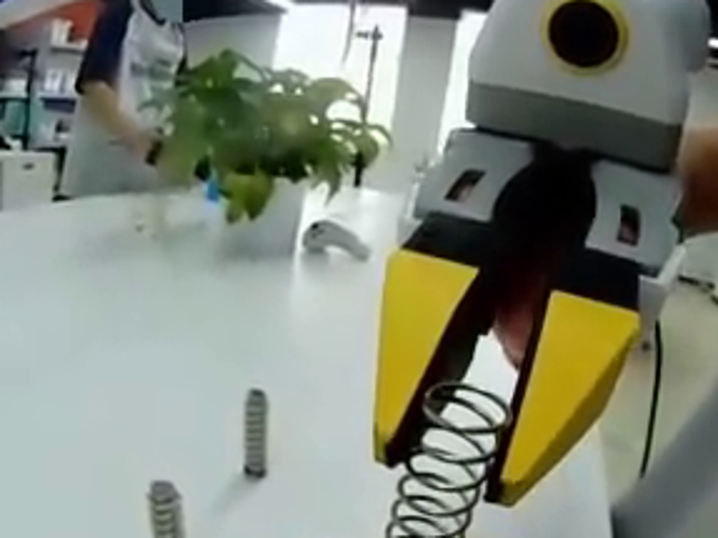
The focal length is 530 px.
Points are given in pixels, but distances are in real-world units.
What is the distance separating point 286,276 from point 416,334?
2.165 feet

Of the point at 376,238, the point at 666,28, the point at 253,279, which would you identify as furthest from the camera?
the point at 376,238

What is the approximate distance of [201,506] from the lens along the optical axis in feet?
0.89

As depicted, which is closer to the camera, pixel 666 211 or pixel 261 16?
pixel 666 211

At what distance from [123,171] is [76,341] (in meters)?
1.12

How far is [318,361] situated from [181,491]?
0.22 metres

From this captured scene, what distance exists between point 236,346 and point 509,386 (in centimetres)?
26.1

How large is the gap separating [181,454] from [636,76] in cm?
32.3

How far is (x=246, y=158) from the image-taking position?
0.80 metres

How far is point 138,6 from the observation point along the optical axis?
49.42 inches

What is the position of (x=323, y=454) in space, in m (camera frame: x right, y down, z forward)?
(-0.025, 0.123, 0.338)

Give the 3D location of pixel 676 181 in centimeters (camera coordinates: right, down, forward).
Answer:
(10.6, -3.1, 15.4)

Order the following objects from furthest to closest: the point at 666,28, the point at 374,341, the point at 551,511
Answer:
the point at 374,341 → the point at 551,511 → the point at 666,28

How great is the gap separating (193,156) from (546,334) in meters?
0.81

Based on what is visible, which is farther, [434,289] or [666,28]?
[666,28]

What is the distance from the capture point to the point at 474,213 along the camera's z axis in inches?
5.46

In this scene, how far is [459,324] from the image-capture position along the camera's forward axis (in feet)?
0.35

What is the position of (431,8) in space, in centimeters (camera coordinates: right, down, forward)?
(69.7, -277.7, 511.2)

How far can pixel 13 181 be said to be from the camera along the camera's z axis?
258.2cm

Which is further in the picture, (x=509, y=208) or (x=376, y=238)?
(x=376, y=238)

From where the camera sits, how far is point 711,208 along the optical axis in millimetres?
236

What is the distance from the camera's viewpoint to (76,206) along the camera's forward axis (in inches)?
45.68

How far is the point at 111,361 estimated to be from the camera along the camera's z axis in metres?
0.43
